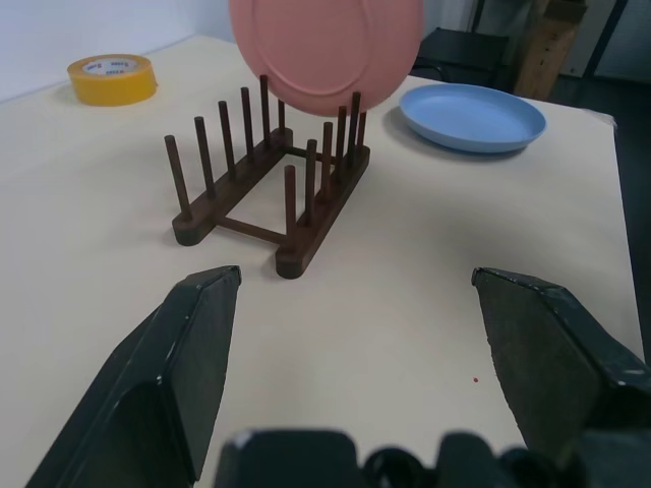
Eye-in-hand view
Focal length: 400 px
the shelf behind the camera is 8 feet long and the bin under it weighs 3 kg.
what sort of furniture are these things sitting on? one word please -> table
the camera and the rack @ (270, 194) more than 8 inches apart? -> Yes
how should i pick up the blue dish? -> grip it by the rim
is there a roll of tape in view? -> yes, there's a roll of yellow tape.
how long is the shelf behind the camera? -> the shelf is 8 feet long.
